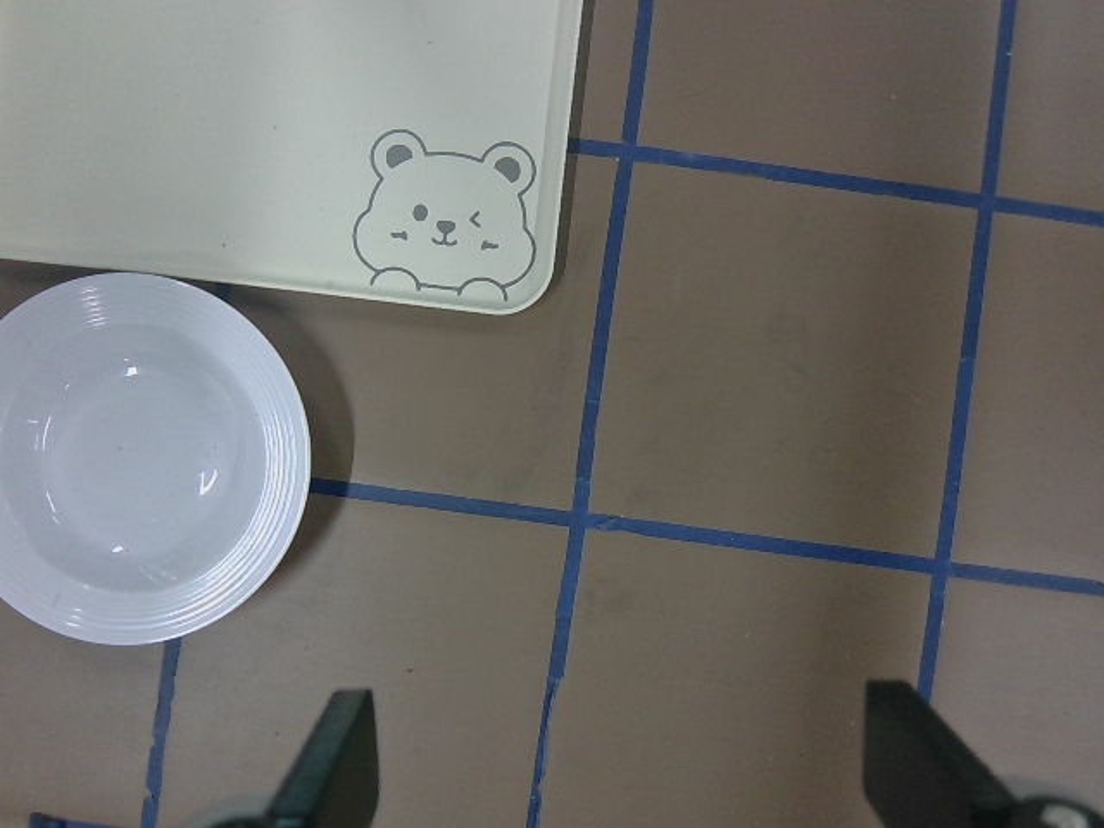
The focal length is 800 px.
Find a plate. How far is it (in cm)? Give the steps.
Location: (130, 456)
Opposite edges: (155, 278), (155, 642)
Size in the image = 642 − 278 = 364 px
True size ≈ 22.2 cm
Distance = focal length × true size ÷ size in the image = 800 × 22.2 ÷ 364 = 48.8 cm
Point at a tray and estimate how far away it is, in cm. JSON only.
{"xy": [207, 140], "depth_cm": 50.8}
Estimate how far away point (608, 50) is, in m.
0.513
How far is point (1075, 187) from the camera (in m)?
0.519
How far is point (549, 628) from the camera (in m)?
0.517
